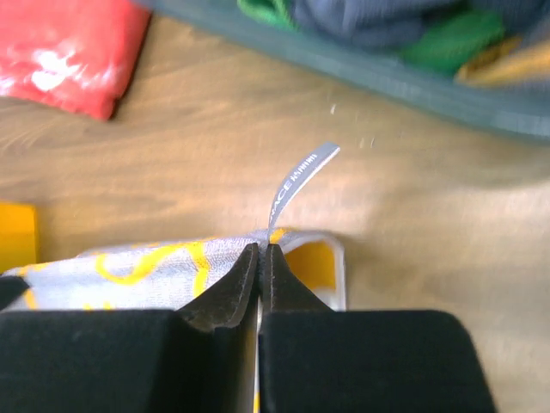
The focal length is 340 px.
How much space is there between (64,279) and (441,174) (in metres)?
0.258

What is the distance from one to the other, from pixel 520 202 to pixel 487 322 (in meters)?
0.070

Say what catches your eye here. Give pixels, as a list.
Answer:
- white label [301, 176]

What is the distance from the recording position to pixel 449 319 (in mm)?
34

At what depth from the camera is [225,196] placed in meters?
0.271

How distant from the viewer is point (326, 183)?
0.236 metres

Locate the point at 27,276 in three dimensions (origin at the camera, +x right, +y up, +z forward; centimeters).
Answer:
(-18.8, -5.1, 25.1)

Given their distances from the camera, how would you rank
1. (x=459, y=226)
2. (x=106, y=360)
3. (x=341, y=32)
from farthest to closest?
(x=459, y=226)
(x=341, y=32)
(x=106, y=360)

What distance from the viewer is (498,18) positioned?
16.5cm

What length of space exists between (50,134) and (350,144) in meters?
0.344

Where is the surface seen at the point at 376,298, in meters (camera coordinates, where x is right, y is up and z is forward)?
(0.064, -0.058, 0.216)

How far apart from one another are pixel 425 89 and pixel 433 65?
2.83 inches

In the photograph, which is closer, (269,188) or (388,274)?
(388,274)

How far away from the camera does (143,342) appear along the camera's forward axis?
3.2 centimetres

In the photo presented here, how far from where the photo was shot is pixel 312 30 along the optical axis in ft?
0.541

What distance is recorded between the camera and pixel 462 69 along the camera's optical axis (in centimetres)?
18.6

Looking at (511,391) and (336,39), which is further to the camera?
(511,391)

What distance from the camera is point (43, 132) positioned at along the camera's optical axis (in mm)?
385
